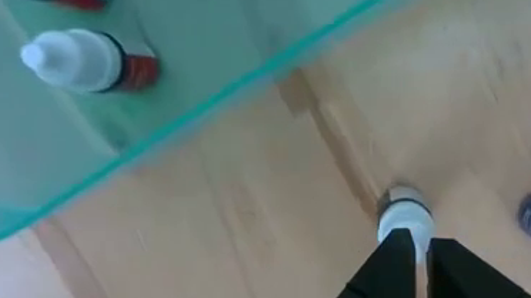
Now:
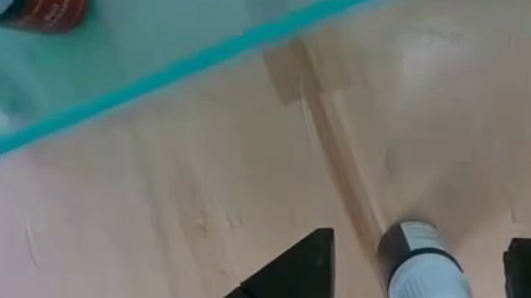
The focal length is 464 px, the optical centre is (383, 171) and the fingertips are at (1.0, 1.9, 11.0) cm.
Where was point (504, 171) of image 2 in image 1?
[461, 139]
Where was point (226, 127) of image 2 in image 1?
[257, 139]
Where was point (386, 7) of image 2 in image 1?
[354, 33]
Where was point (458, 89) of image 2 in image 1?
[418, 84]
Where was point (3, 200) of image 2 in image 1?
[117, 207]
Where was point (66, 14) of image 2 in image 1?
[146, 77]
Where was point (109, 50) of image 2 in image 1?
[172, 96]
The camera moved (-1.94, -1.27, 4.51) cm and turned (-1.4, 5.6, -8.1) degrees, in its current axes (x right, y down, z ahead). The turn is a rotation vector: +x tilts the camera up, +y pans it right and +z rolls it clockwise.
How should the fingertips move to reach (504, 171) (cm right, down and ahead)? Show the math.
Match in image 1: (461, 139)
Lens distortion: small
Corrected for the turn = (461, 139) rotated by (1.4, -5.6, 8.1) degrees = (420, 136)
Parallax in x = 420 − 504 = -84 px
Pixels from centre = 420 − 383 = 37 px
Depth = (focal length × move right − pixels from centre × move ahead) ÷ parallax = (464 × (-1.94) − 37 × 4.51) ÷ (-84) = (-900.16 − 166.87) ÷ (-84) = -1067.03 ÷ (-84) = 12.7 cm
Right of the camera = (x − centre x) × depth ÷ focal length = (504 − 383) × 12.7 ÷ 464 = 3.3 cm
Down from the camera = (y − centre y) × depth ÷ focal length = (171 − 171) × 12.7 ÷ 464 = 0.0 cm
From the fingertips = (right, down, depth) − fingertips = (3.3, 0.0, 12.7) − (1.0, 1.9, 11.0) = (2.3, -1.9, 1.7) cm
If I closed now, would that point be between the fingertips? no
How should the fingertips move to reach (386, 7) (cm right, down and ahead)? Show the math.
Match in image 1: (354, 33)
Lens distortion: small
Corrected for the turn = (354, 33) rotated by (1.4, -5.6, 8.1) degrees = (329, 13)
Parallax in x = 329 − 386 = -57 px
Pixels from centre = 329 − 383 = -54 px
Depth = (focal length × move right − pixels from centre × move ahead) ÷ parallax = (464 × (-1.94) − (-54) × 4.51) ÷ (-57) = (-900.16 − (-243.54)) ÷ (-57) = -656.62 ÷ (-57) = 11.5 cm
Right of the camera = (x − centre x) × depth ÷ focal length = (386 − 383) × 11.5 ÷ 464 = 0.1 cm
Down from the camera = (y − centre y) × depth ÷ focal length = (7 − 171) × 11.5 ÷ 464 = -4.1 cm
From the fingertips = (right, down, depth) − fingertips = (0.1, -4.1, 11.5) − (1.0, 1.9, 11.0) = (-0.9, -6.0, 0.5) cm
If I closed now, would that point be between the fingertips? no
